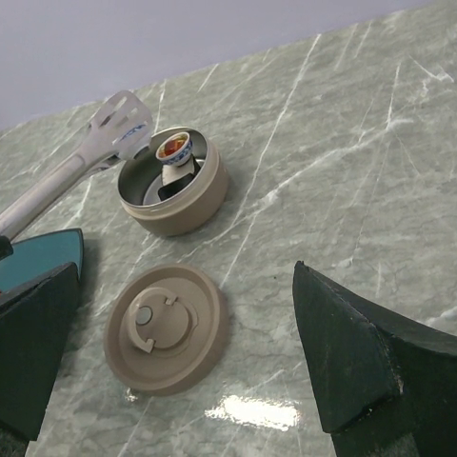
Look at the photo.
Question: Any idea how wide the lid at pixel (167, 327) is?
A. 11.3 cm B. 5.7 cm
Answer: A

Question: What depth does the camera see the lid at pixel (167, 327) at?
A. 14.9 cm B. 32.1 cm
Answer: B

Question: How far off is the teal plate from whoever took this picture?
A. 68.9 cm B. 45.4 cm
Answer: B

